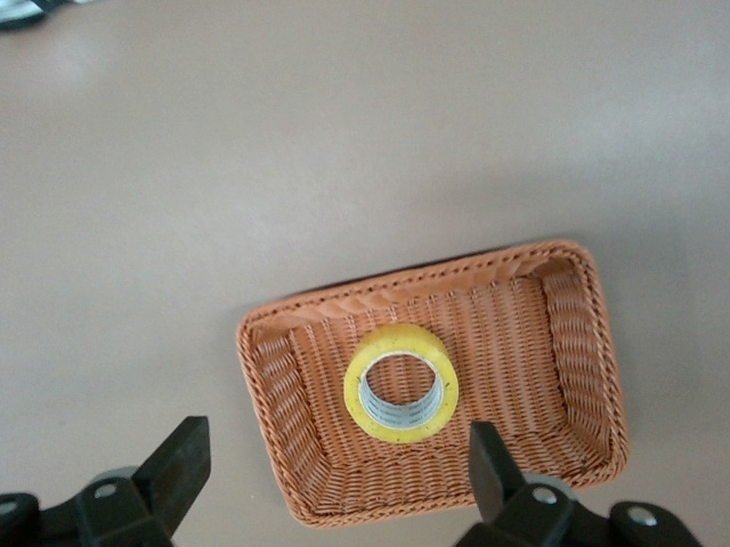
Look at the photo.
1. Please give distance of the spot at (634,164) from the roll located at (400,381). Roughly is fine.
Looks like 33 centimeters.
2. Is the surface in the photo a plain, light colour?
Yes, it's plain light grey.
3. what is distance of the spot at (416,33) to the camera
Roughly is fine.
Maybe 43 centimeters.
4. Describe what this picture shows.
A roll of yellow tape sits in a brown woven basket on a light grey surface, with two black gripper fingers at the bottom edge.
5. Say how far the spot at (643,181) is from the spot at (614,483). Roughly is fine.
I'd say 33 centimeters.
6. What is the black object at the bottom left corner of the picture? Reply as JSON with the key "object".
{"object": "gripper finger"}
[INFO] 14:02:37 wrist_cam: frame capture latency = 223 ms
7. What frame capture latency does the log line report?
223 ms
8. What is the true 3D distance from the spot at (416,33) to the spot at (640,64)? Roughly is fine.
Roughly 22 centimeters.
